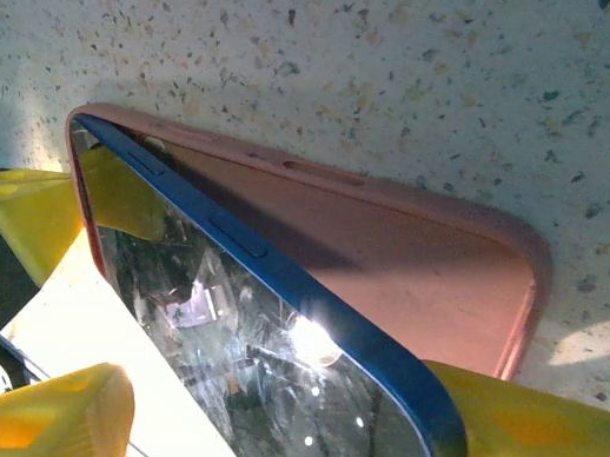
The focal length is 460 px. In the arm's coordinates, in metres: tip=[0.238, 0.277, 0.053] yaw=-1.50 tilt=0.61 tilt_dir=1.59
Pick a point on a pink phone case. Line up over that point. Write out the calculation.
Pink phone case: pixel (450, 273)
Spot straight below the gripper: (281, 367)
Offset right in the image ≈ 0.024 m
Offset up in the image ≈ 0.014 m
Image right, in the arm's axes = (cos(yaw), sin(yaw)) = (cos(-1.50), sin(-1.50)) = (0.071, -0.997)
Image up, in the arm's axes = (-sin(yaw), cos(yaw)) = (0.997, 0.071)
Move = offset right × image right + offset up × image up = 0.024 × (0.071, -0.997) + 0.014 × (0.997, 0.071) = (0.016, -0.023) m
Target = tip + move = (0.238, 0.277) + (0.016, -0.023) = (0.254, 0.254) m
Distance to move = √(0.016² + (-0.023)²) = 0.028 m
Lined up before the move (within 0.02 m)? 0.028 ≥ 0.02, so no
